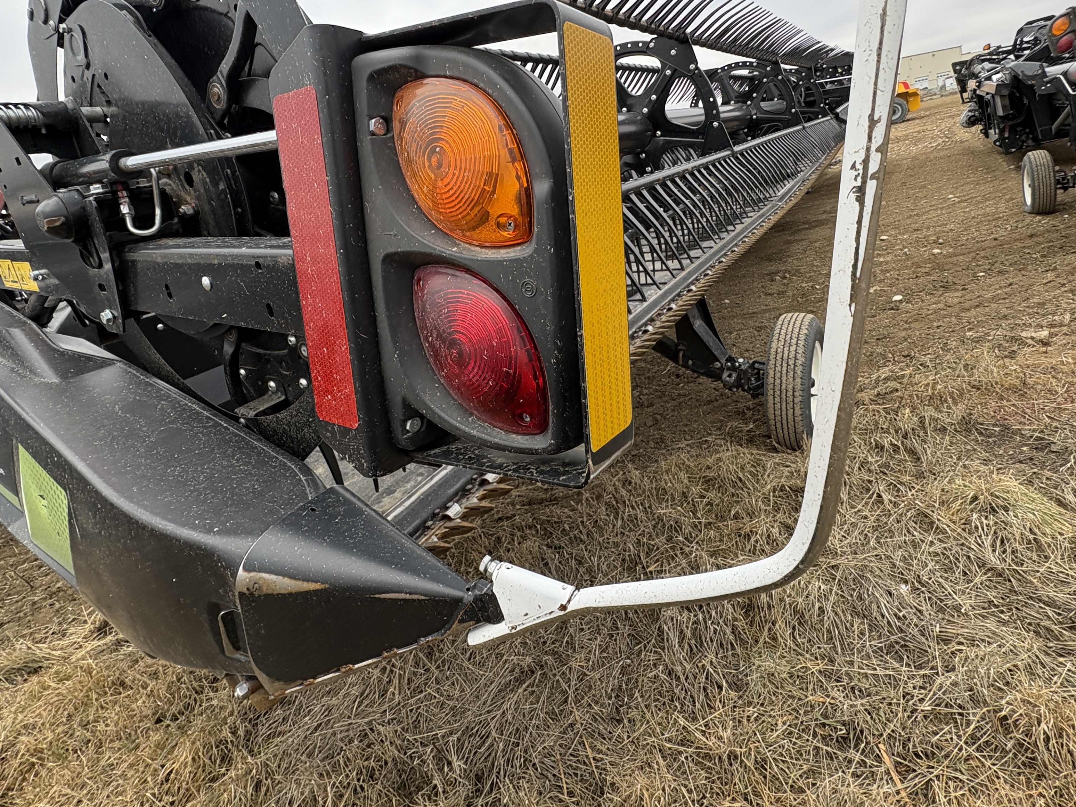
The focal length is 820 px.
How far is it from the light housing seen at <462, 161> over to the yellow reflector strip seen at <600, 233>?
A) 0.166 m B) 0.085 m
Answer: B)
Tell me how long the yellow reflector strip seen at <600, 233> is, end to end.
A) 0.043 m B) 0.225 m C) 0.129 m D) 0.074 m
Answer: B)
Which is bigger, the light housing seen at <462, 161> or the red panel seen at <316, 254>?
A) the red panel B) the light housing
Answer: A)
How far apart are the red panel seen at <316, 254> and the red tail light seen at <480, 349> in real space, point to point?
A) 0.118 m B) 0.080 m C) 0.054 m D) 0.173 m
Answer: A)
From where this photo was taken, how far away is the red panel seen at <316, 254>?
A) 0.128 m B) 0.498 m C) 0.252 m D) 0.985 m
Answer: B)
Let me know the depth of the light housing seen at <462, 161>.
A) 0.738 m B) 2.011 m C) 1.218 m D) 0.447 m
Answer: D)
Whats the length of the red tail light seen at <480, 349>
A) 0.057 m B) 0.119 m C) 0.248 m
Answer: B)
